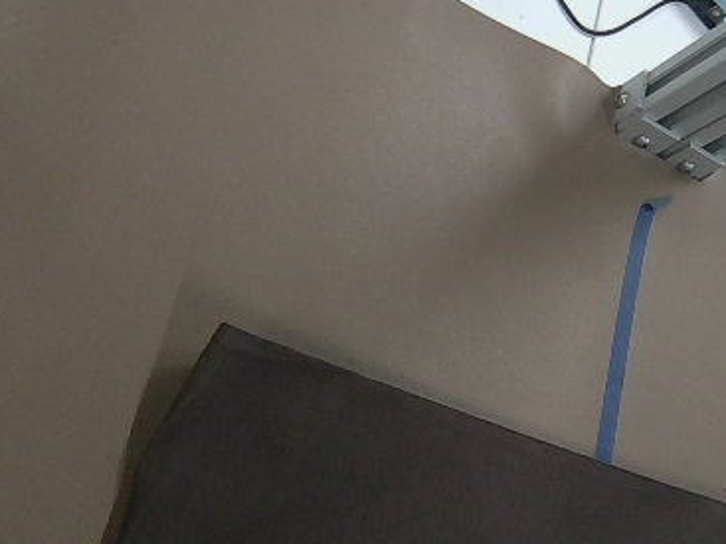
Estimate how far the surface at (372, 469) lies from the surface at (339, 327) in the physical scene. Answer in centimetres.

6.2 centimeters

For this image, is the camera closer to the surface at (171, 311) or not, when compared with the surface at (471, 84)? Return a boolean.

true

From this vantage point, how far off is the surface at (485, 264)? Answer in centimetres.

44.3 centimeters

How far is the surface at (339, 327) from me, looking through this camera? Answer in centimetres.

40.2 centimeters

Is the surface at (715, 475) nearer to the camera than the surface at (372, 469), or the other way round?

the surface at (372, 469)

